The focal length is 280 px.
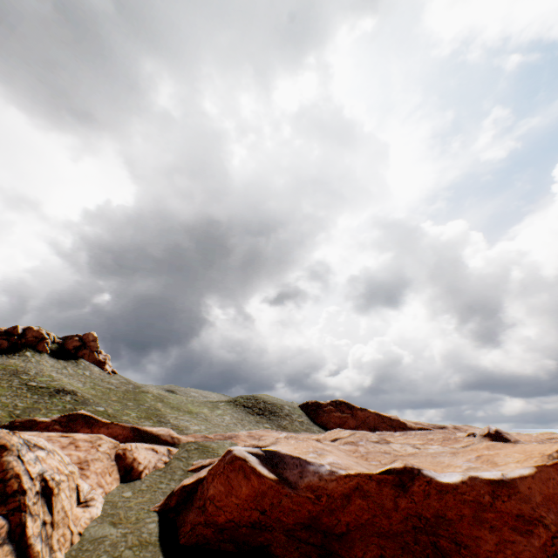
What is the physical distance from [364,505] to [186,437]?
84.2ft

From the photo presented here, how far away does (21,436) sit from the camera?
52.9 ft

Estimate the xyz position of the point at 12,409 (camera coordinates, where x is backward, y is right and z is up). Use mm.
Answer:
(-34031, -32489, -15899)

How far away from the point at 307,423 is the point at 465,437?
28448 millimetres

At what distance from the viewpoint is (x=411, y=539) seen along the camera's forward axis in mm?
15562

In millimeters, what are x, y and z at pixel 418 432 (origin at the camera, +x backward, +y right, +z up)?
(-43531, 21698, -23874)

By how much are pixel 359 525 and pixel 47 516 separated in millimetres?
17073

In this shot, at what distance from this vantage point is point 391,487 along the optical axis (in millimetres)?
15906

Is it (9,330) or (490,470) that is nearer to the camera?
(490,470)

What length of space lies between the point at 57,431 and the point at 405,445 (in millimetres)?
35108

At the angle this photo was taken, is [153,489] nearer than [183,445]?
Yes

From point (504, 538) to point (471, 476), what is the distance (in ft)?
9.31

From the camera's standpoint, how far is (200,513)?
1808 cm

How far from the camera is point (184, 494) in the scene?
20188mm

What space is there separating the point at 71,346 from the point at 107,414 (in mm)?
34164

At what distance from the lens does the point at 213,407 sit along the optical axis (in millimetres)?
56719

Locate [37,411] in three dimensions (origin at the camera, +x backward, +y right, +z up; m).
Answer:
(-34.94, -30.19, -16.65)

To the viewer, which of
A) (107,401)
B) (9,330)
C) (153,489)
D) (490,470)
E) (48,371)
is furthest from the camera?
(9,330)

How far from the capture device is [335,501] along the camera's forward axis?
16109 millimetres

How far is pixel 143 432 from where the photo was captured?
31078 mm

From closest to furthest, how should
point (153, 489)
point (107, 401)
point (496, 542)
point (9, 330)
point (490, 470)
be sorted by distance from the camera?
1. point (496, 542)
2. point (490, 470)
3. point (153, 489)
4. point (107, 401)
5. point (9, 330)

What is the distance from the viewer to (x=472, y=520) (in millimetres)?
14336
